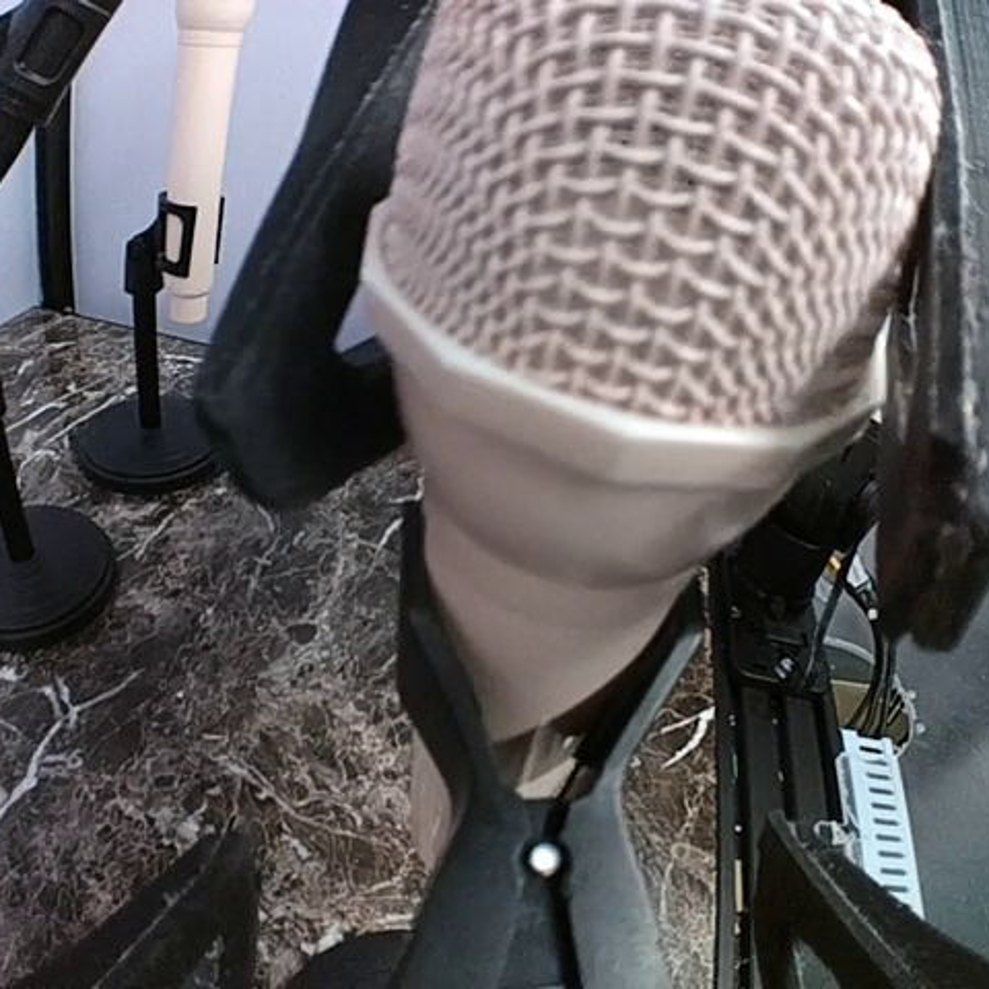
<question>Relative to the camera, is the pale microphone at pixel [641, 227] closer or farther than the black stand pole at pixel [33, 575]?</question>
<answer>closer</answer>
<question>What camera-frame translation would place the black microphone at pixel [50, 31] exactly where the black stand pole at pixel [33, 575] is (left/right, up/down, forward/back)? [inches]</question>
<answer>3.4 inches left; 8.9 inches down; 5.6 inches forward</answer>
<question>For a robot that picked up the pale microphone at pixel [641, 227], which way would it carry it to reach the black microphone at pixel [50, 31], left or right in the frame?</question>
<answer>left</answer>
<question>From what you can see on screen, is the black microphone at pixel [50, 31] up or down from the pale microphone at pixel [641, 227]?</question>
<answer>up</answer>
